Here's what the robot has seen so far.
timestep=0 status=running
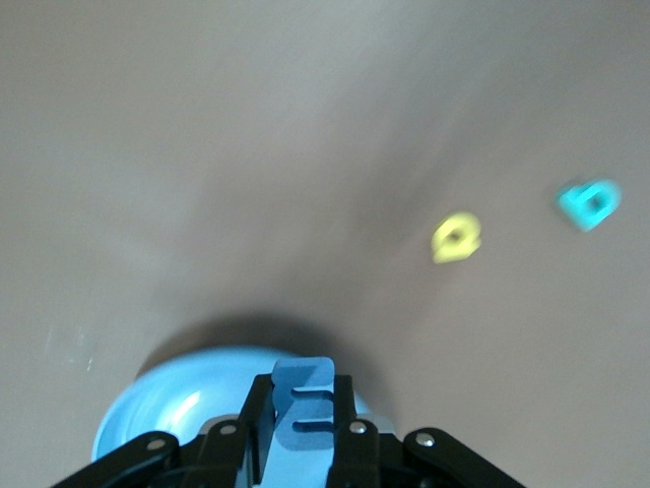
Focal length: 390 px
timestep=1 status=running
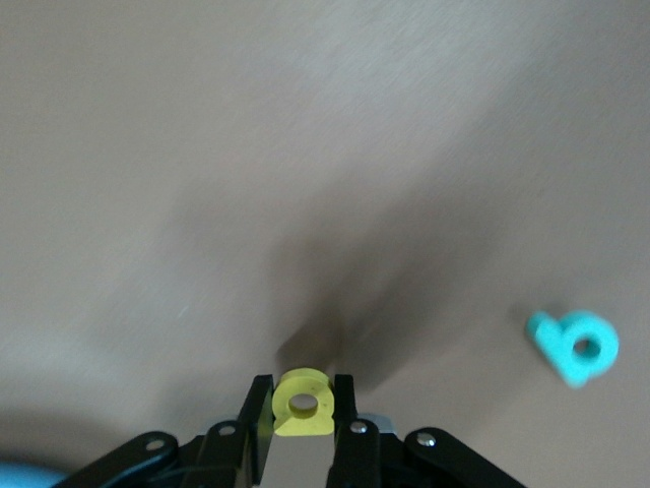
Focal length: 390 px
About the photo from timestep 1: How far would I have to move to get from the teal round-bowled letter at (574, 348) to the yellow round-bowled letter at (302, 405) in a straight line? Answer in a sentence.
The real-world distance between the teal round-bowled letter at (574, 348) and the yellow round-bowled letter at (302, 405) is approximately 0.112 meters.

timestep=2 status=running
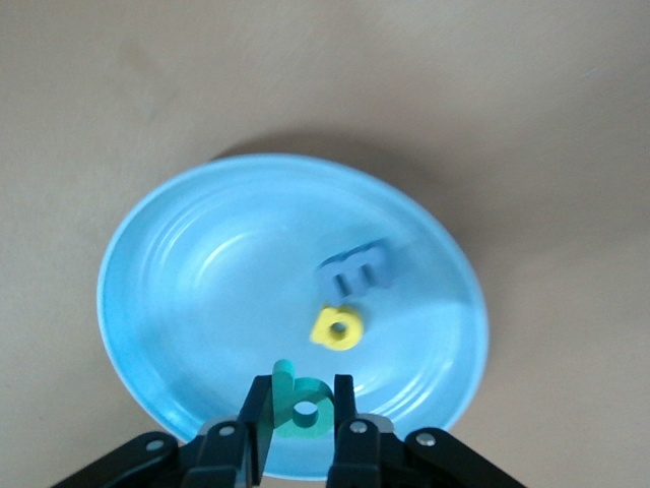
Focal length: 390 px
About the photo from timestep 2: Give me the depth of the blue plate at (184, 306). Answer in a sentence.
The blue plate at (184, 306) appears at a camera distance of 0.218 meters.

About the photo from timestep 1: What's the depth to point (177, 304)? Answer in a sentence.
Judging by eye, point (177, 304) is 0.160 meters from the camera.

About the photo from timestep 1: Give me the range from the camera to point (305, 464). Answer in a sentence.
The distance between the lens and point (305, 464) is 0.175 meters.

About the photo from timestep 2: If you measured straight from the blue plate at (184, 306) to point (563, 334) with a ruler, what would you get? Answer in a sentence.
distance from the blue plate at (184, 306) to point (563, 334) is roughly 0.205 meters

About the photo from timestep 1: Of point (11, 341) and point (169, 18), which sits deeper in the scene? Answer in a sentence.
Comparing point (11, 341) with point (169, 18), the object at greater depth is point (11, 341).

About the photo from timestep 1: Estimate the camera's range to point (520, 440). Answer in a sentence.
The depth of point (520, 440) is 0.168 meters.

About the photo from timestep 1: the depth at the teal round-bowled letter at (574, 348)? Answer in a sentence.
Along the camera's viewing axis, the teal round-bowled letter at (574, 348) is 0.156 meters out.

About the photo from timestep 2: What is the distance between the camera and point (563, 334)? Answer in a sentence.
Point (563, 334) has a depth from the camera of 0.207 meters.

